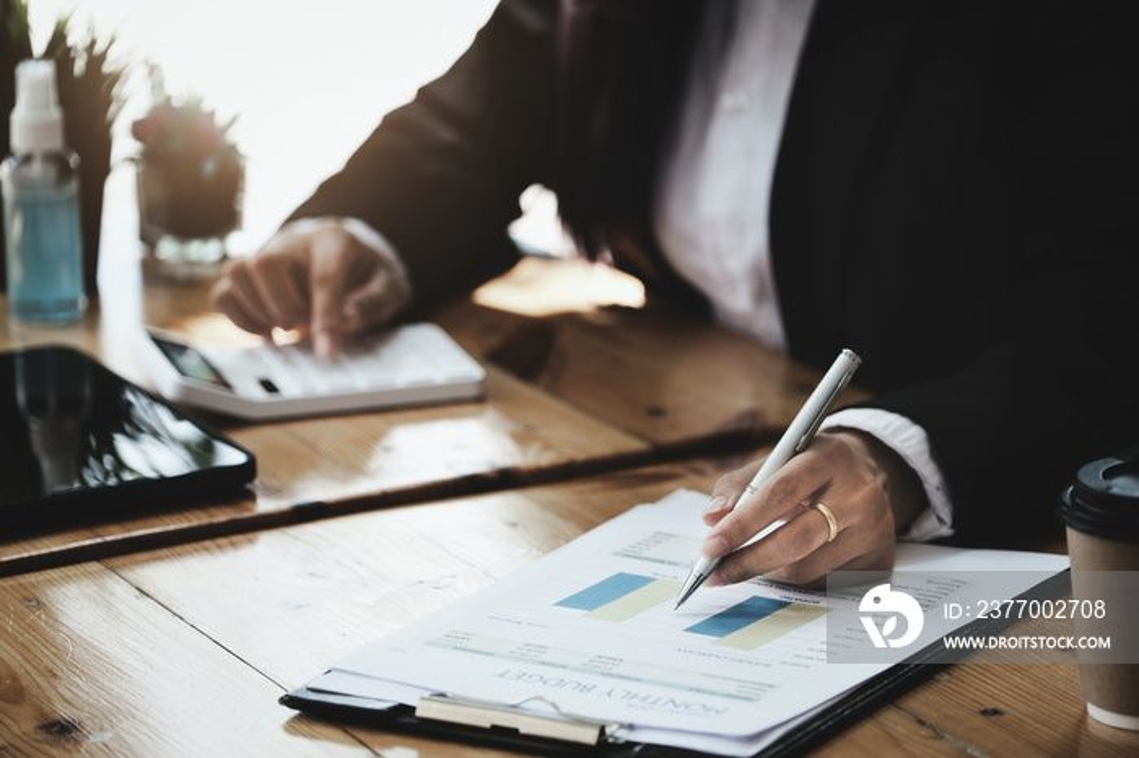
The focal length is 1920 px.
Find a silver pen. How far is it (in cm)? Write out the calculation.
Pixel: (788, 448)
Edges: (677, 607), (853, 353)
Size in pixels = sqrt((853 - 677)^2 + (607 - 353)^2) = 309 px
Actual size: about 13.6 cm
Distance from the camera = focal length * actual size / size in pixels = 1920 * 13.6 / 309 = 84.5 cm
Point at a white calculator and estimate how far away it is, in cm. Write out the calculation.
Pixel: (313, 376)
Edges: (150, 376), (485, 373)
Size in pixels = sqrt((485 - 150)^2 + (376 - 373)^2) = 335 px
Actual size: about 19.4 cm
Distance from the camera = focal length * actual size / size in pixels = 1920 * 19.4 / 335 = 111.2 cm
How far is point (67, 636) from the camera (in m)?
0.798
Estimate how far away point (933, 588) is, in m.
0.840
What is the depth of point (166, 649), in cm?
78.7
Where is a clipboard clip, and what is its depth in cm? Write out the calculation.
Pixel: (516, 718)
Edges: (417, 705), (620, 727)
Size in pixels = sqrt((620 - 417)^2 + (727 - 705)^2) = 204 px
Actual size: about 7.7 cm
Distance from the camera = focal length * actual size / size in pixels = 1920 * 7.7 / 204 = 72.5 cm
